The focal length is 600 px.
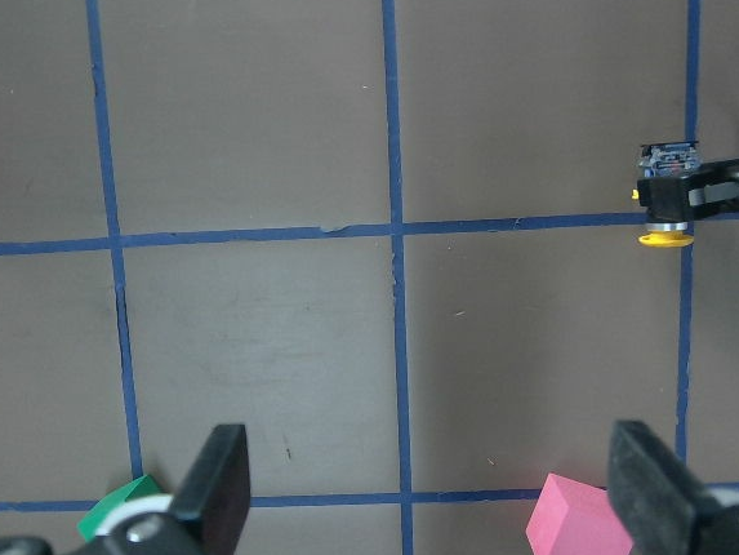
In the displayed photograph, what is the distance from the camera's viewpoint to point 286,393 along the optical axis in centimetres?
52.1

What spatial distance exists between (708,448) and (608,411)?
0.094 m

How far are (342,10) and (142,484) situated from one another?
43.0cm

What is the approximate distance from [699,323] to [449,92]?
282mm

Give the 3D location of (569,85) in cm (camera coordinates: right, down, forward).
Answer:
(15.9, -15.3, 47.9)

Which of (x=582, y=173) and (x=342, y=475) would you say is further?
(x=342, y=475)

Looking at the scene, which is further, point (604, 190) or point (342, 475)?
point (342, 475)

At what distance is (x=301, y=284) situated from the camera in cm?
50.9

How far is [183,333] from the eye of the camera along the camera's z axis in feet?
1.704

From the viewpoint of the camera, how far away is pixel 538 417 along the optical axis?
51.2 cm

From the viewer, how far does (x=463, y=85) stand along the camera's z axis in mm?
484

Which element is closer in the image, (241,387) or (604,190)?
(604,190)

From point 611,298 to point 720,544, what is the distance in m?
0.432

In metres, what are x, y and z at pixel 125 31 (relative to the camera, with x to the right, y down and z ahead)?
(-0.196, -0.197, 0.492)

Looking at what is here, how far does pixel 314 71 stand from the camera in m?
0.488

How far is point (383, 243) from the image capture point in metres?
0.502

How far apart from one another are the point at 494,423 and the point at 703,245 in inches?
8.94

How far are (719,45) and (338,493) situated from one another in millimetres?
484

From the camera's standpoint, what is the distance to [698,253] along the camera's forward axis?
489 mm

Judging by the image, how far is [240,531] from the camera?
0.447 ft

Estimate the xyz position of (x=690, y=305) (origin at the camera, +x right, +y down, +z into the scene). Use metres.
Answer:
(0.267, 0.023, 0.494)
